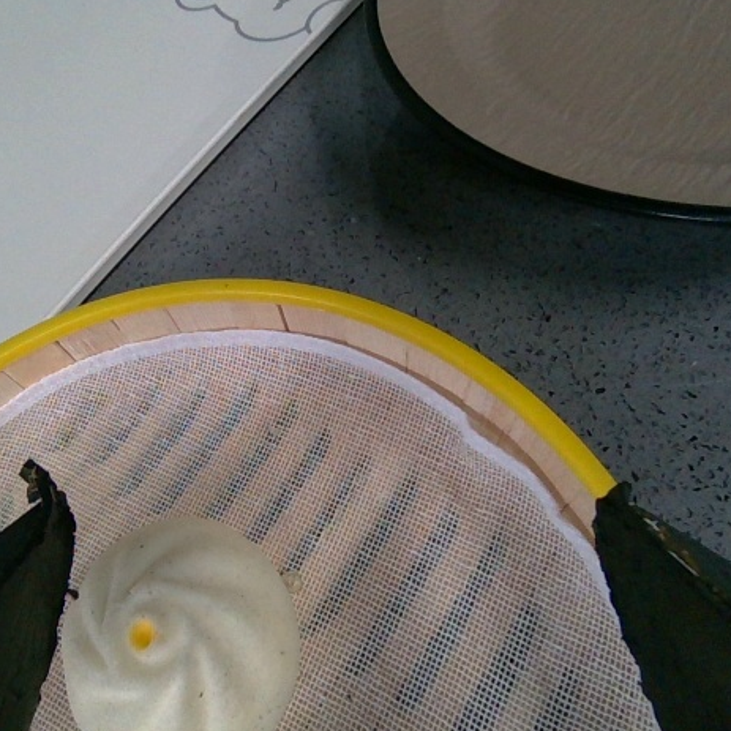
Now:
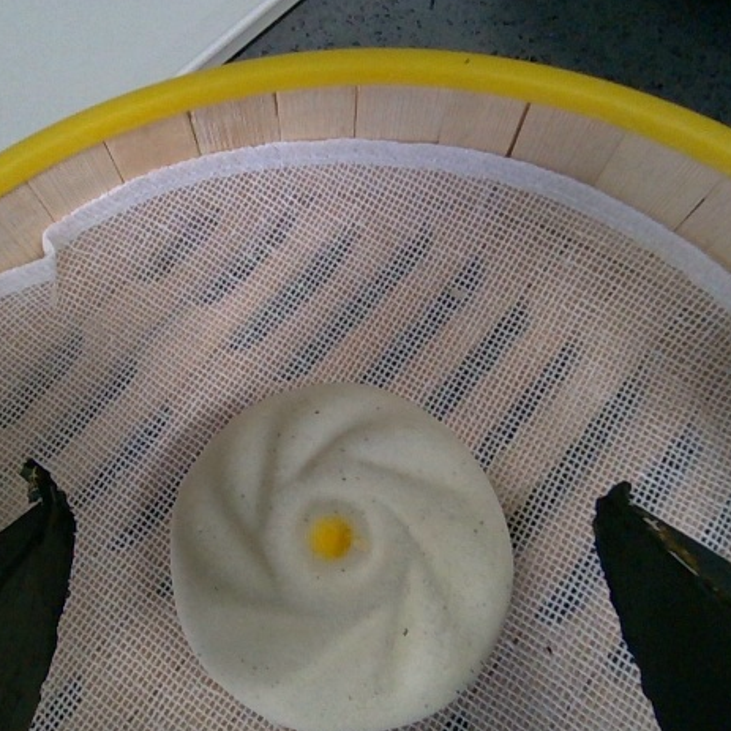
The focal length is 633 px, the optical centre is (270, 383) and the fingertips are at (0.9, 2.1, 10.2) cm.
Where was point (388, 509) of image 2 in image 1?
[180, 611]
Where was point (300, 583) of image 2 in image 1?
[125, 669]
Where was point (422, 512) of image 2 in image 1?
[206, 609]
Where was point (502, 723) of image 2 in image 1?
out of view
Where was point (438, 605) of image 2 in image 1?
[219, 673]
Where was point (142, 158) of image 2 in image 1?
[33, 372]
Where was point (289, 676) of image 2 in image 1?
out of view
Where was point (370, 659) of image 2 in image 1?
[175, 716]
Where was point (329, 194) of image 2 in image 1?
[176, 370]
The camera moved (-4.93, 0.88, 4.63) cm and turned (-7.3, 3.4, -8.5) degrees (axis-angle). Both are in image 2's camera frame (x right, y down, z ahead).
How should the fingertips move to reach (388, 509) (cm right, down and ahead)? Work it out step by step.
Match in image 1: (180, 611)
Lens distortion: small
Without the rotation = (180, 611) rotated by (7.3, -3.4, 8.5) degrees = (119, 508)
Shift in x = 119 - 388 = -269 px
Pixels from centre = 119 - 270 = -151 px
Depth = (focal length * move right - pixels from centre * move ahead) / shift = (633 * (-4.93) - (-151) * 4.63) / (-269) = (-3120.69 - (-699.13)) / (-269) = -2421.56 / (-269) = 9.0 cm
Right of the camera = (x - centre x) * depth / focal length = (388 - 270) * 9.0 / 633 = 1.7 cm
Down from the camera = (y - centre y) * depth / focal length = (509 - 383) * 9.0 / 633 = 1.8 cm
Offset = (right, down, depth) - fingertips = (1.7, 1.8, 9.0) - (0.9, 2.1, 10.2) = (0.8, -0.3, -1.2) cm
Between the fingers? yes
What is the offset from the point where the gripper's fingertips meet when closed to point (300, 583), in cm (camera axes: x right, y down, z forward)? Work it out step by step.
Match in image 1: (125, 669)
Lens distortion: small
Without the rotation = (125, 669) rotated by (7.3, -3.4, 8.5) degrees = (59, 555)
Shift in x = 59 - 300 = -241 px
Pixels from centre = 59 - 270 = -211 px
Depth = (focal length * move right - pixels from centre * move ahead) / shift = (633 * (-4.93) - (-211) * 4.63) / (-241) = (-3120.69 - (-976.93)) / (-241) = -2143.76 / (-241) = 8.9 cm
Right of the camera = (x - centre x) * depth / focal length = (300 - 270) * 8.9 / 633 = 0.4 cm
Down from the camera = (y - centre y) * depth / focal length = (583 - 383) * 8.9 / 633 = 2.8 cm
Offset = (right, down, depth) - fingertips = (0.4, 2.8, 8.9) - (0.9, 2.1, 10.2) = (-0.5, 0.7, -1.3) cm
Between the fingers? yes
